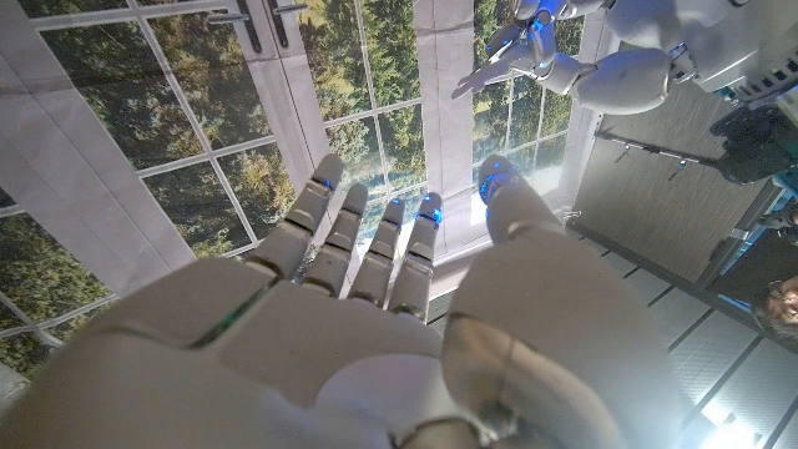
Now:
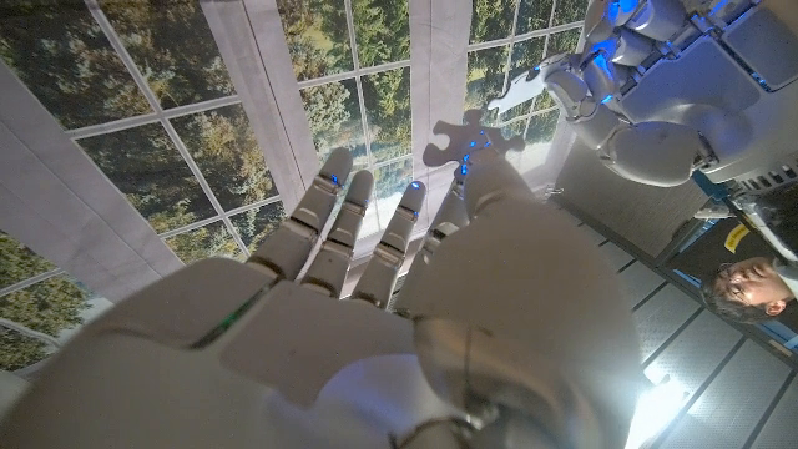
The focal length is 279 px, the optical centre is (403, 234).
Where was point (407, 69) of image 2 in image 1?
[418, 106]
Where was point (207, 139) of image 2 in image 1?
[246, 174]
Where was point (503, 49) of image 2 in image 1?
[504, 83]
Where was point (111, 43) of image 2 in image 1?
[178, 98]
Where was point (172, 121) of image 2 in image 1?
[219, 160]
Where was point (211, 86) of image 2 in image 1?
[252, 129]
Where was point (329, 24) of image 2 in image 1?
[350, 72]
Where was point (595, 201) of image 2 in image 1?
[619, 228]
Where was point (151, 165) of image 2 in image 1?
[199, 198]
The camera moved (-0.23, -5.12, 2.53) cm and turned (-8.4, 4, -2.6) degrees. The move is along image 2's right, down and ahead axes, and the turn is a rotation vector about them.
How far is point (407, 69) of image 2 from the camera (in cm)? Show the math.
In image 1: (418, 106)
Lens distortion: small, but non-square pixels can throw off triangulation
Depth by eye ≈ 58.3 cm
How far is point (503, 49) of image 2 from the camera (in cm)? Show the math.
In image 1: (504, 83)
Lens distortion: small, but non-square pixels can throw off triangulation
Depth by eye ≈ 66.7 cm
